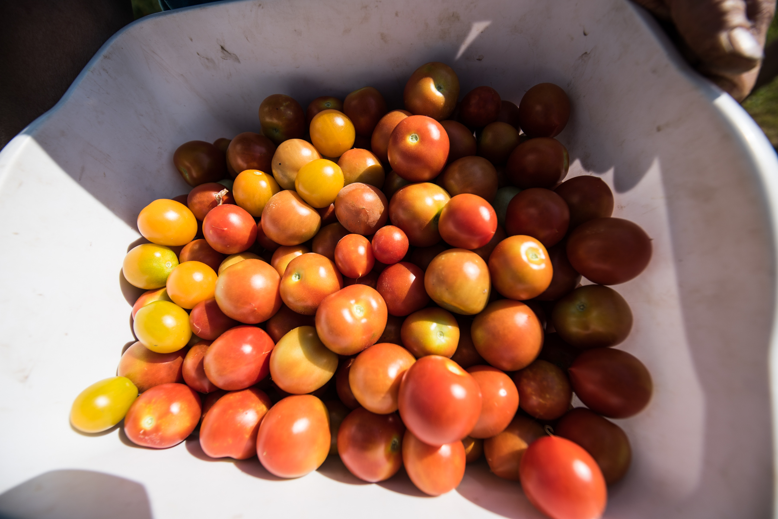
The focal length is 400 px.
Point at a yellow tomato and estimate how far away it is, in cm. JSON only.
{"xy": [103, 405], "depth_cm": 18.3}
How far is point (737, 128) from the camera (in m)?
0.14
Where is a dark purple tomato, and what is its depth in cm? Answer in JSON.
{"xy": [611, 382], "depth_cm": 16.5}
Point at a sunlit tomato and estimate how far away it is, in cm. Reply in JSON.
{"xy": [439, 401], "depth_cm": 14.9}
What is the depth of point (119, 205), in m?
0.23
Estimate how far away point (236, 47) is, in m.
0.24
